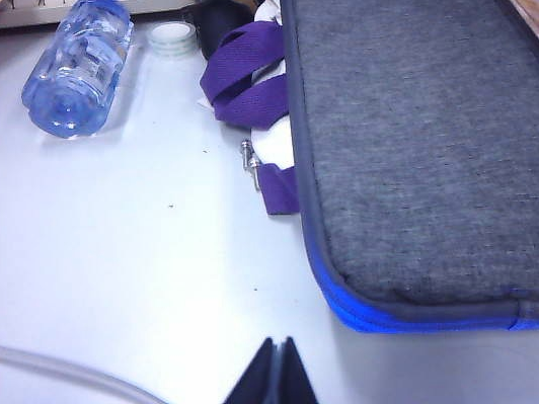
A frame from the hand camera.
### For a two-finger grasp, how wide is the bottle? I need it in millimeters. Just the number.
58

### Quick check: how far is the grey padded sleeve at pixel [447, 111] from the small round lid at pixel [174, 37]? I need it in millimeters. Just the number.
296

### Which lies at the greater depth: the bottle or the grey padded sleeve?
bottle

